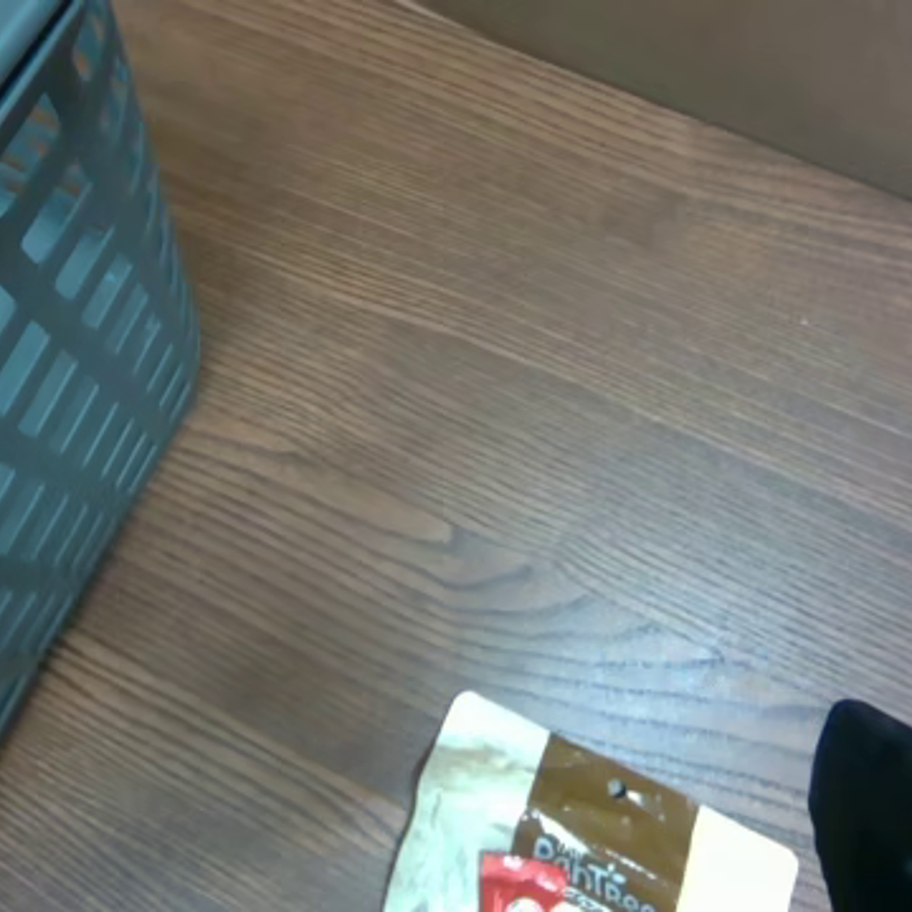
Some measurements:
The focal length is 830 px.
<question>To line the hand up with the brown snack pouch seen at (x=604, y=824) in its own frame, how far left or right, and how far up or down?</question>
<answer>101 mm right and 216 mm down.</answer>
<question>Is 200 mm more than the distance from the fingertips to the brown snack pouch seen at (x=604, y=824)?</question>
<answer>No.</answer>
